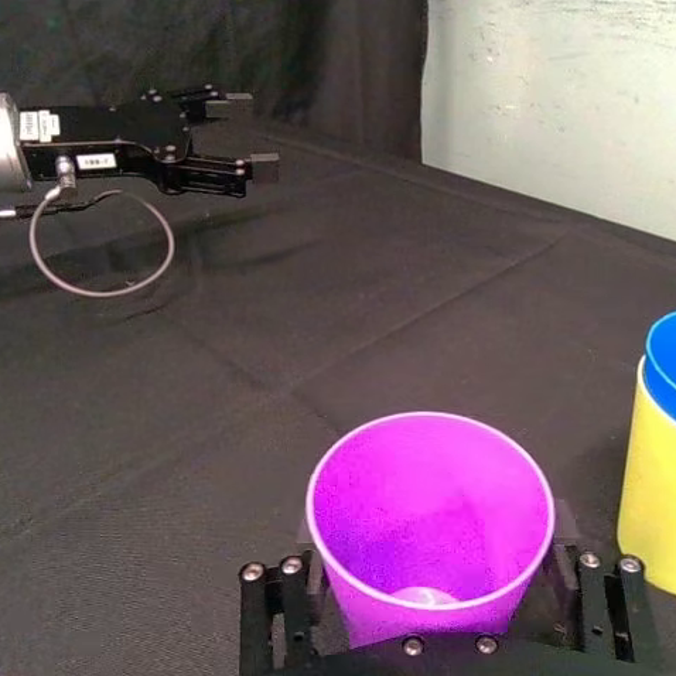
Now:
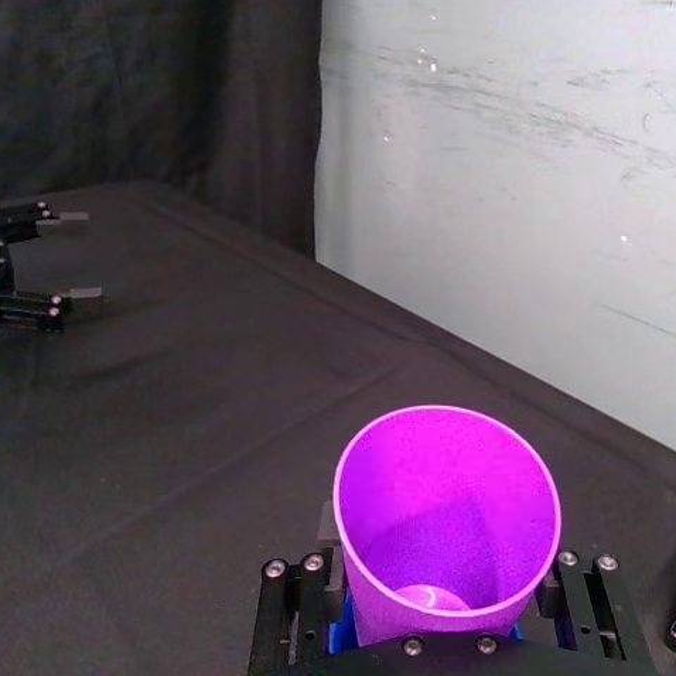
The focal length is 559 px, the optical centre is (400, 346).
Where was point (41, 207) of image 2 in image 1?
[208, 88]
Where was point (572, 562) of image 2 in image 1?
on the gripper
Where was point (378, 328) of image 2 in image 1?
[522, 216]
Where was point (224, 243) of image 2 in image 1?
[345, 159]
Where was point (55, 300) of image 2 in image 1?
[239, 163]
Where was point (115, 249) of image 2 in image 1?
hidden
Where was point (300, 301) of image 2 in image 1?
[436, 199]
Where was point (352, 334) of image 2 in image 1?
[497, 221]
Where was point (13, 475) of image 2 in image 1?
[208, 334]
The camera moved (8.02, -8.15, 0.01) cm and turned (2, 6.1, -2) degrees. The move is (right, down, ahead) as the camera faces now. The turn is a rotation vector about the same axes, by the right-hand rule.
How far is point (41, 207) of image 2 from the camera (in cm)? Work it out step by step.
In image 1: (208, 88)
Lens distortion: small
With the camera's turn undone = (208, 88) rotated by (-2, -6.1, 2) degrees = (152, 93)
Shift in y = 93 - 207 = -114 px
Pixels from centre = 93 - 346 = -253 px
Depth = (focal length * move down - pixels from centre * move ahead) / shift = (559 * (-8.15) - (-253) * 0.01) / (-114) = (-4555.85 - (-2.53)) / (-114) = -4553.32 / (-114) = 39.9 cm
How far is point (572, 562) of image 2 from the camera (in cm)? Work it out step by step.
In image 1: it moves with the camera, so can't triangulate
Depth by eye: about 15.6 cm
